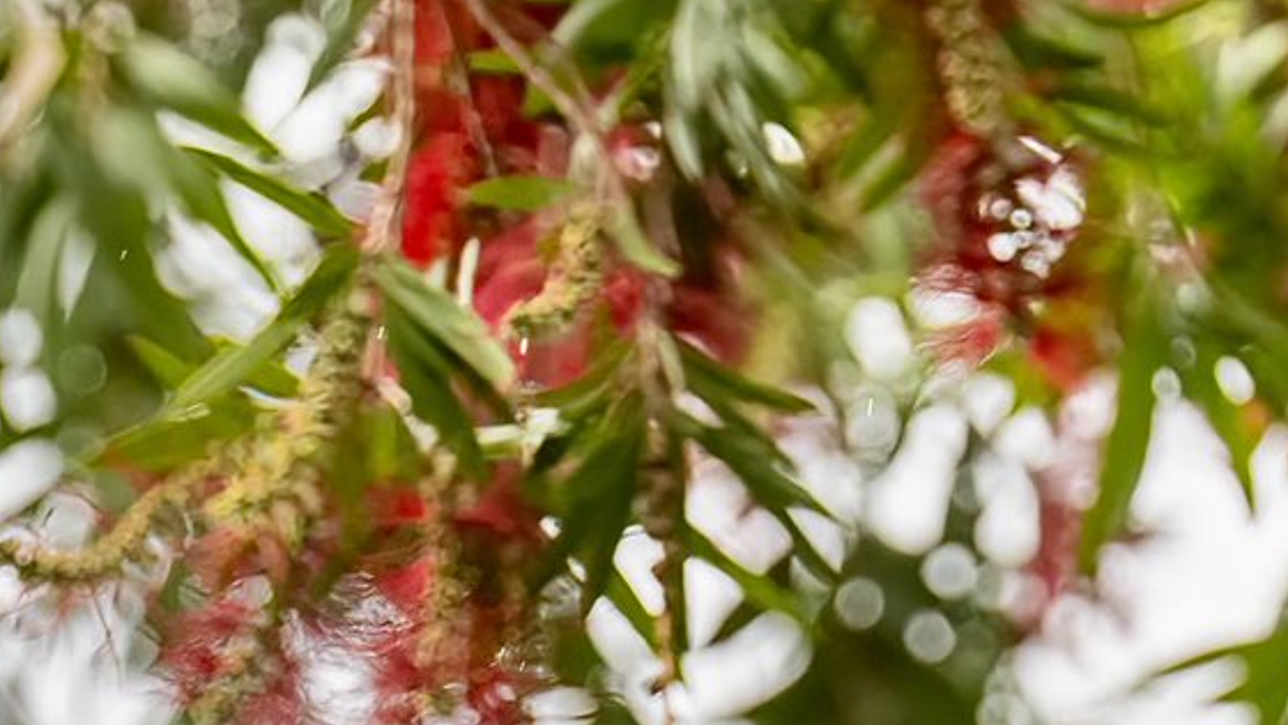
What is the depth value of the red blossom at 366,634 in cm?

Around 104.7 cm

